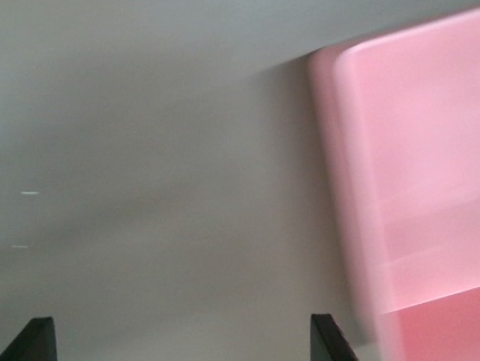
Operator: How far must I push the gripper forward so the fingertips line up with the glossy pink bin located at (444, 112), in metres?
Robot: 0.259
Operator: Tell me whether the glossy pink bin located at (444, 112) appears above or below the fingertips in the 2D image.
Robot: above
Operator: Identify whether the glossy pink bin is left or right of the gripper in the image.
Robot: right
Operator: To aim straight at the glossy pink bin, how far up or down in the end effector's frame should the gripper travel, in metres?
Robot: up by 0.081
